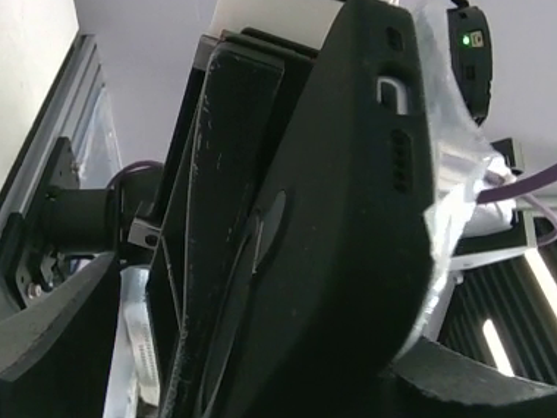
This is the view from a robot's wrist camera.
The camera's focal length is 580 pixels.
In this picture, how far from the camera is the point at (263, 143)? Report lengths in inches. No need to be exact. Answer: 7 in
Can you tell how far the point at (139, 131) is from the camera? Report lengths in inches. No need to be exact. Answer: 32 in
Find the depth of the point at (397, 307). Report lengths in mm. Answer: 65 mm
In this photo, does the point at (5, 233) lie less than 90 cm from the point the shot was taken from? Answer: yes
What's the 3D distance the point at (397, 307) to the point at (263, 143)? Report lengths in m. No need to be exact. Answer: 0.11 m
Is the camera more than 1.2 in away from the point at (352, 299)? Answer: yes
